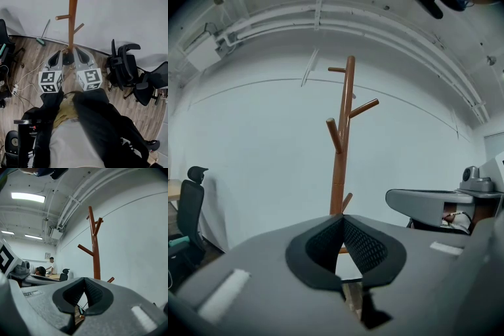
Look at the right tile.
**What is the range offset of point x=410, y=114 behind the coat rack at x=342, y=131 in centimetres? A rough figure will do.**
61 cm

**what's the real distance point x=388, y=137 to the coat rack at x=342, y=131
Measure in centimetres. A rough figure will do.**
77 cm

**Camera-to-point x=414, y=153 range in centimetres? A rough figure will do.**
84 cm

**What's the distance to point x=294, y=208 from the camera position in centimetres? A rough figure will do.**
75 cm

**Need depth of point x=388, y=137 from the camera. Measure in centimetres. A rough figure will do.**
82 cm

